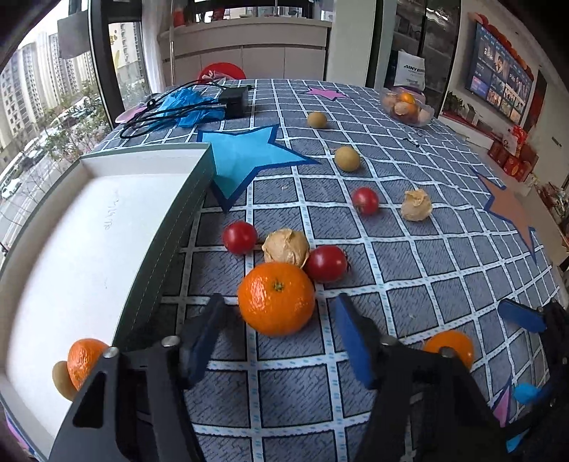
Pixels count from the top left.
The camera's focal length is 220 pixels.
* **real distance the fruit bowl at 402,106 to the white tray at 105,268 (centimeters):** 49.1
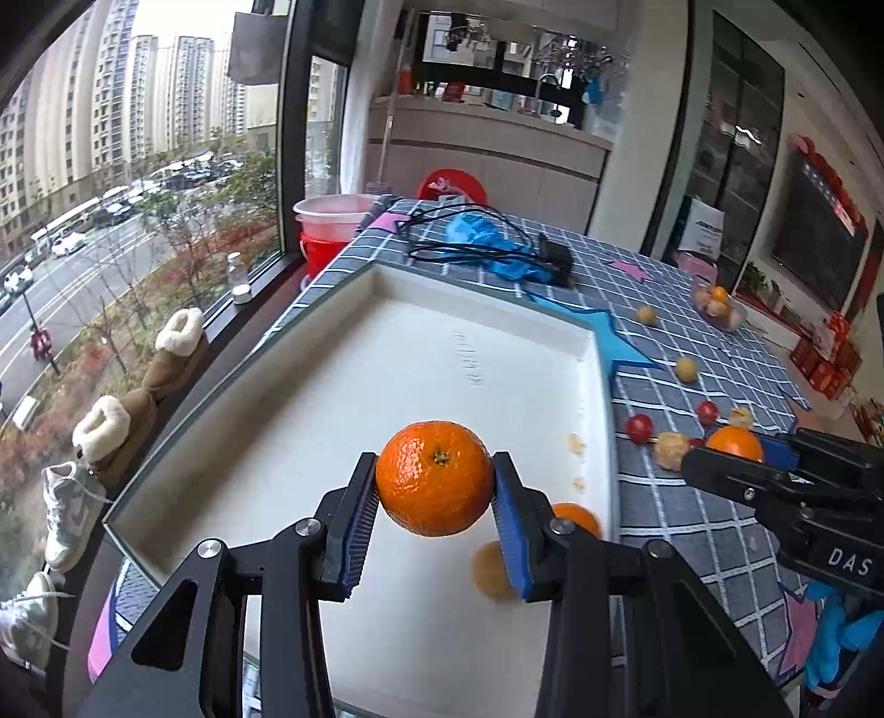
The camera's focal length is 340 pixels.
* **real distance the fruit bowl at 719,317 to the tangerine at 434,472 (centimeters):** 58.1
